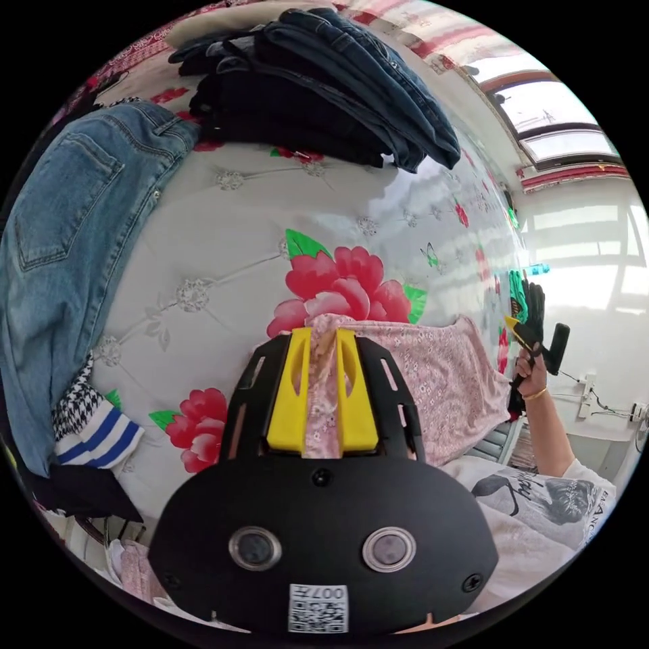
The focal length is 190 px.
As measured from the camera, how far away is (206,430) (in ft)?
0.649

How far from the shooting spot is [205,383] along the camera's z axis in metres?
0.199

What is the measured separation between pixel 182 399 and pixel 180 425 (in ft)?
0.125

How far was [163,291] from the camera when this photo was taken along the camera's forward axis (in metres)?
0.172

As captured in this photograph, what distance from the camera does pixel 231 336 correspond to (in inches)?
8.40

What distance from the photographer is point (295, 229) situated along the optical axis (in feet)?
0.806

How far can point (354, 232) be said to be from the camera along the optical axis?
289mm

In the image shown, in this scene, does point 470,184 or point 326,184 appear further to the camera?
point 470,184

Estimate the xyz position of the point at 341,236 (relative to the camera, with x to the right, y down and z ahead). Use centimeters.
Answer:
(2.0, -14.6, 27.7)

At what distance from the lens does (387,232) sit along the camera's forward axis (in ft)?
1.048

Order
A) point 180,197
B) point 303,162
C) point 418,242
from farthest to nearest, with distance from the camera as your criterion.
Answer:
1. point 418,242
2. point 303,162
3. point 180,197

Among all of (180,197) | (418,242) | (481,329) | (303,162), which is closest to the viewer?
(180,197)

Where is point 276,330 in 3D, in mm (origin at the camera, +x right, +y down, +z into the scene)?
(-67, 1, 237)

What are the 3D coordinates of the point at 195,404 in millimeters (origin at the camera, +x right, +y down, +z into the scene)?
(-167, 94, 193)

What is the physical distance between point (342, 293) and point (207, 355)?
0.663ft

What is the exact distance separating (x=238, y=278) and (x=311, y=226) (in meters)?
0.130

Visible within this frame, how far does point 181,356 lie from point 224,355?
0.055 meters

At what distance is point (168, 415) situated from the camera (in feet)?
0.580

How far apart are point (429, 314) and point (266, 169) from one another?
1.324ft

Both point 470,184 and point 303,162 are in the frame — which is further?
point 470,184

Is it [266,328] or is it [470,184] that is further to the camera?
[470,184]

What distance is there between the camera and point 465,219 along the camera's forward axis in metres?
0.489

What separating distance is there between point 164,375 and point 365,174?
471 millimetres
